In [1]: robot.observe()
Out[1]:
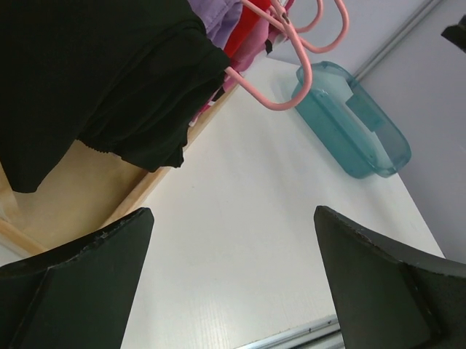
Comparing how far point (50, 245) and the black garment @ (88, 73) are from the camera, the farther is point (50, 245).
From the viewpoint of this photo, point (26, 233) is 36.5 cm away.
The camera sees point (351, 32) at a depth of 86.5 cm.
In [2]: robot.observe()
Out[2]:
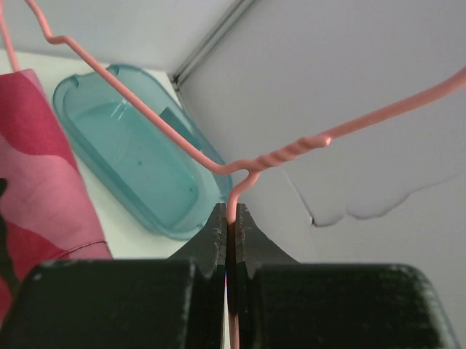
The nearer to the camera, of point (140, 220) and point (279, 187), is point (140, 220).
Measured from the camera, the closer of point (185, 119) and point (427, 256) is point (427, 256).
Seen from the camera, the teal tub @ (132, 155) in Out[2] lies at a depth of 61.4 cm.
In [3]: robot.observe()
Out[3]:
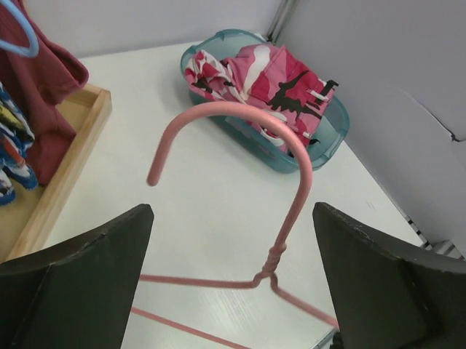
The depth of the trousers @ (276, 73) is 63.1 cm.
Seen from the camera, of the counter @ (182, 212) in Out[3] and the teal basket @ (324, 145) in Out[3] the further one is the teal basket.
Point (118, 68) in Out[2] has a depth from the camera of 58.5 cm.
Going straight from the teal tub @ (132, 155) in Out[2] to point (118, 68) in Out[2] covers 18.2 cm.
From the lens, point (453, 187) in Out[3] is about 61.8 cm away.
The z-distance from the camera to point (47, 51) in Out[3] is 26.5 cm.
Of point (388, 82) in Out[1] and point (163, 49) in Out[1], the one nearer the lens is point (163, 49) in Out[1].
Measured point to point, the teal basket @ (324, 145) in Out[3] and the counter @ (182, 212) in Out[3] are 32.9 cm apart.
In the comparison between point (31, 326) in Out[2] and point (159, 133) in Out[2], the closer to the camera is point (31, 326) in Out[2].
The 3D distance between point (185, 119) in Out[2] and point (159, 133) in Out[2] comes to 7.2 cm.
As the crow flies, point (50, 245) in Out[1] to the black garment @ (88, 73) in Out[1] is 29.7 cm.
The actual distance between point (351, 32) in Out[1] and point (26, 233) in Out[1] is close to 95.6 cm.
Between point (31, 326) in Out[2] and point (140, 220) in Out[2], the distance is 54.5 cm.
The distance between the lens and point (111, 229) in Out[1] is 10.7 cm.
